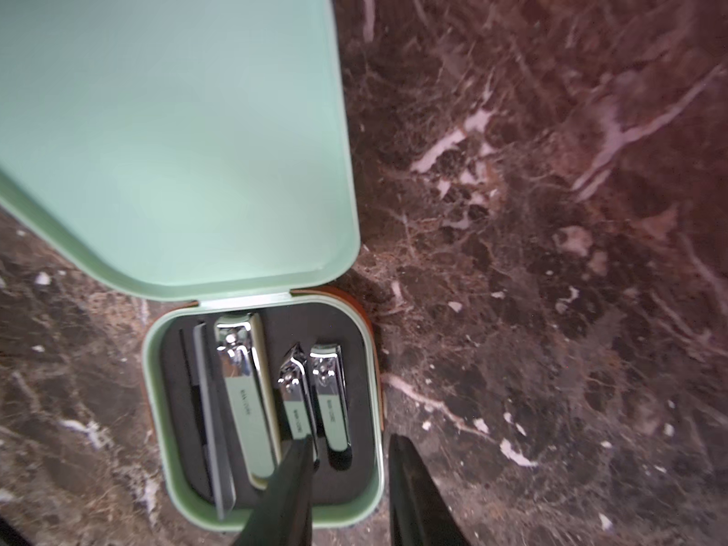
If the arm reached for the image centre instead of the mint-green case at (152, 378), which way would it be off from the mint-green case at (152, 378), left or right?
Right
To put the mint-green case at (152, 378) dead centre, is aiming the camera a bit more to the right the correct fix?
No
